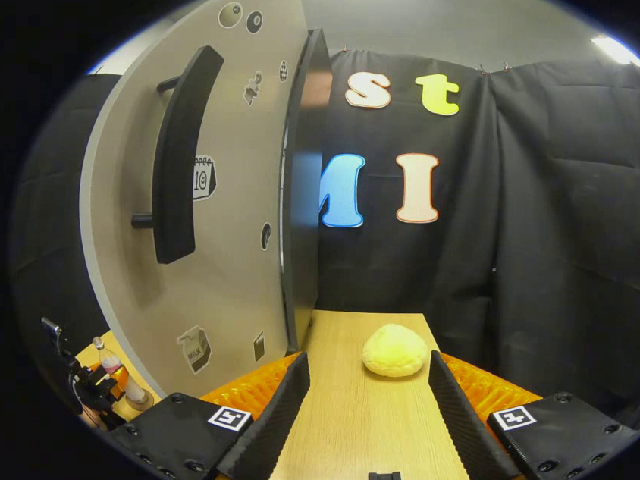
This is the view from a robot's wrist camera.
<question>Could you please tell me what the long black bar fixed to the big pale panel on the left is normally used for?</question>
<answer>Pulling the door open or closed</answer>
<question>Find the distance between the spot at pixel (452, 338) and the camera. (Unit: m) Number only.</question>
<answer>0.830</answer>
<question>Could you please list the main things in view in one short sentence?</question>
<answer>There is a pale door with a black handle and stickers, a soft-looking yellow lump on a wooden surface, colourful letters on a black curtain, a bottle, and the gripper's fingers.</answer>
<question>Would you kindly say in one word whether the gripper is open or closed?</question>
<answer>Open</answer>
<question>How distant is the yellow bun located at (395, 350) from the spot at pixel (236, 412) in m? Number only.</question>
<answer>0.533</answer>
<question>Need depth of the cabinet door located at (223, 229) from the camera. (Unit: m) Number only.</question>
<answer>0.230</answer>
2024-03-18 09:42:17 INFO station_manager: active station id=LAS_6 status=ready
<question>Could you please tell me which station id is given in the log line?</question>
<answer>LAS_6</answer>
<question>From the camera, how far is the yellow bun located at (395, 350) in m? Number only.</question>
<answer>0.501</answer>
